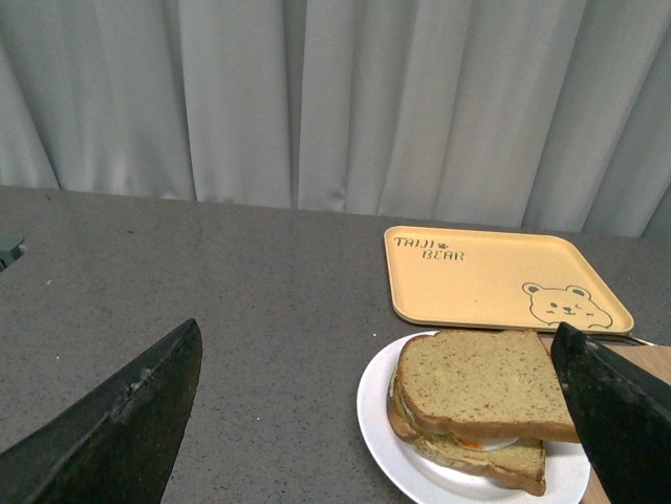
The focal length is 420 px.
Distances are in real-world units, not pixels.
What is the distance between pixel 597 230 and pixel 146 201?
81.6 cm

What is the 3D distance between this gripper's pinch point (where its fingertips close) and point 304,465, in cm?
29.8

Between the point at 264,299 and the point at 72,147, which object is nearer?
the point at 264,299

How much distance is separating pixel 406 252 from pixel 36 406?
0.49 metres

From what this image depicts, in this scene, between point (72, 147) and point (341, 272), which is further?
point (72, 147)

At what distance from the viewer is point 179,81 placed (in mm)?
650

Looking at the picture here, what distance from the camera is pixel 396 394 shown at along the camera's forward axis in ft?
1.23

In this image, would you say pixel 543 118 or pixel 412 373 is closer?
pixel 412 373

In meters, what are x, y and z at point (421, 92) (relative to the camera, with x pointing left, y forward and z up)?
(-0.128, 0.612, 0.242)

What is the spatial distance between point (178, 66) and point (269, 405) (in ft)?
1.72

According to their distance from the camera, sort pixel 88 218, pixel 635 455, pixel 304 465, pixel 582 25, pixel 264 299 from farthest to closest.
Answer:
pixel 88 218 > pixel 582 25 > pixel 264 299 > pixel 304 465 > pixel 635 455

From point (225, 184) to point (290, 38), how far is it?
0.26m

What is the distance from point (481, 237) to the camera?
0.70 meters

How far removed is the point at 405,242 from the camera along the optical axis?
2.212ft

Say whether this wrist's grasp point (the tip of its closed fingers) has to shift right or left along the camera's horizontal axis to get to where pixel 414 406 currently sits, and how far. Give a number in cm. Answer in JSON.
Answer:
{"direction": "right", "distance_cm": 5.4}

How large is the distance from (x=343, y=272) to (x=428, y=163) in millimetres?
238

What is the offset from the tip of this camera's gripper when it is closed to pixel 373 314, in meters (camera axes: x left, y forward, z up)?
(-0.038, 0.424, -0.052)

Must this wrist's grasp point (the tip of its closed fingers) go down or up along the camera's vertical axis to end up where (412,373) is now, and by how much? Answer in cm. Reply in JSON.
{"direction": "down", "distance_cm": 8.2}

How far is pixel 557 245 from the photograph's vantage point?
69.1cm

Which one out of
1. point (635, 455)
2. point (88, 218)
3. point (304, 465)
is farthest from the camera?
point (88, 218)

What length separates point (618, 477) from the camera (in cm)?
7.9

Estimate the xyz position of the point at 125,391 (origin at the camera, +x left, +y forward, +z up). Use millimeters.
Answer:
(37, 72, -23)

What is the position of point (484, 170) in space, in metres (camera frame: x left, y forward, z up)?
(-0.246, 0.686, 0.144)

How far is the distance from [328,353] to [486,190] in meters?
0.42

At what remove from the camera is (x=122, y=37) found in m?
0.59

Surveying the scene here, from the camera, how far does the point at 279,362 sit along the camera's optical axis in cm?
44.8

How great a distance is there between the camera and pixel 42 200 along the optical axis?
728 mm
